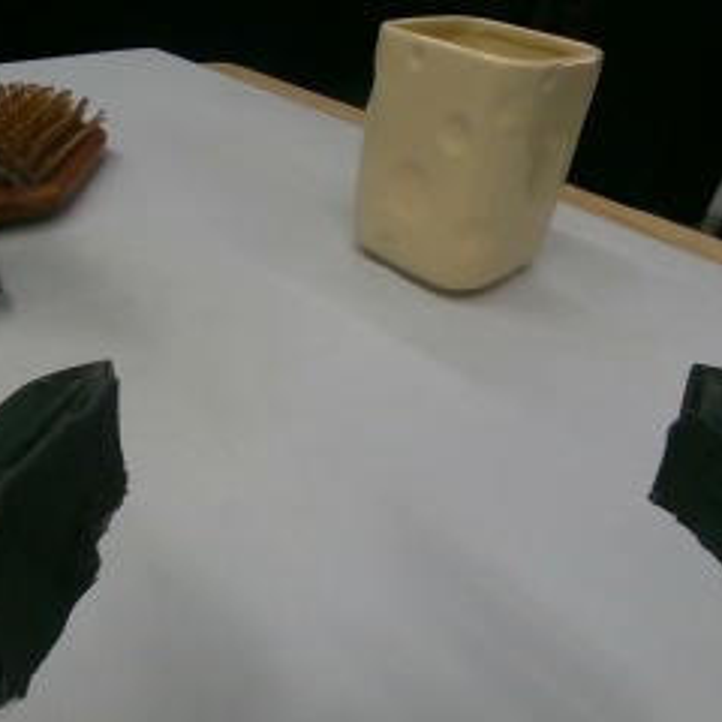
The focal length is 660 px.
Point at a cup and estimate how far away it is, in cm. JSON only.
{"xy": [485, 82], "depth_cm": 26.0}
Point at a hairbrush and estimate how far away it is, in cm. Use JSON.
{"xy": [10, 145], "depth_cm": 33.0}
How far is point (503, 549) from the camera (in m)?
0.201
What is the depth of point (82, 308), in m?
0.282
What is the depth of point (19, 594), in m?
0.067
